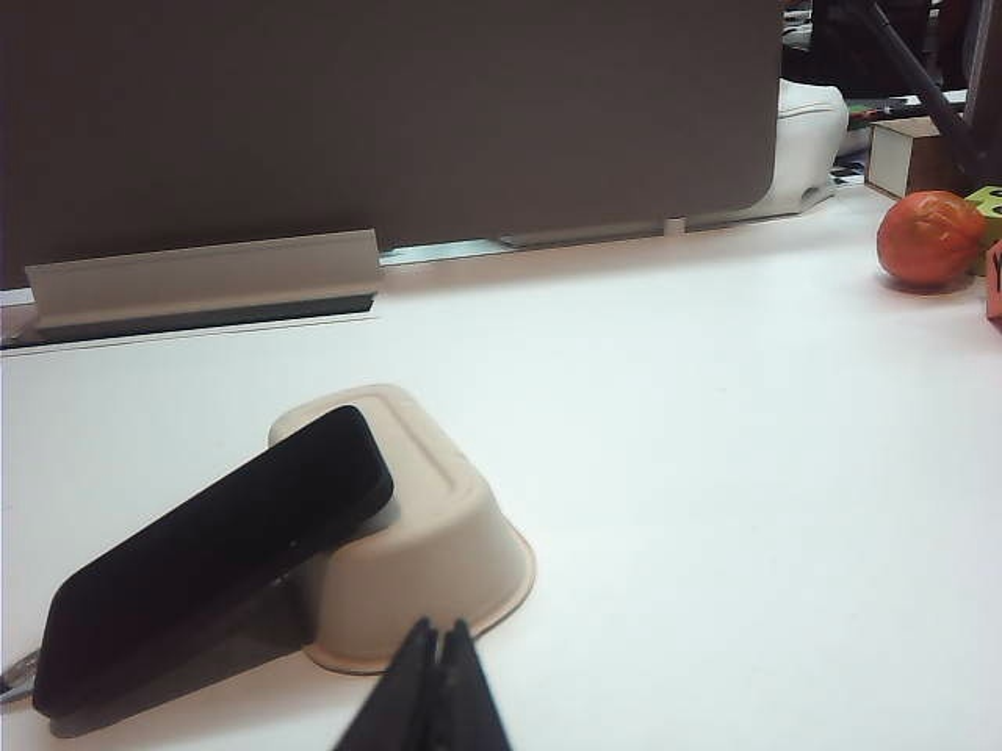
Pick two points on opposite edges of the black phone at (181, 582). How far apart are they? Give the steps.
True size ≈ 16.4 cm
Endpoints: (36, 676), (380, 455)
Size in pixels = √((380 - 36)² + (676 - 455)²) = 409 px
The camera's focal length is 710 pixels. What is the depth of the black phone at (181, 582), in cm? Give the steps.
Distance from the camera = focal length · true size / size in pixels = 710 · 16.4 / 409 = 28.5 cm
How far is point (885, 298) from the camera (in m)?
0.583
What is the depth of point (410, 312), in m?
0.663
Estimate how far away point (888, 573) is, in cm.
31.9
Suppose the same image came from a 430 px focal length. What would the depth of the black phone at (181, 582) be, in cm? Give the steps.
Distance from the camera = focal length · true size / size in pixels = 430 · 16.4 / 409 = 17.2 cm
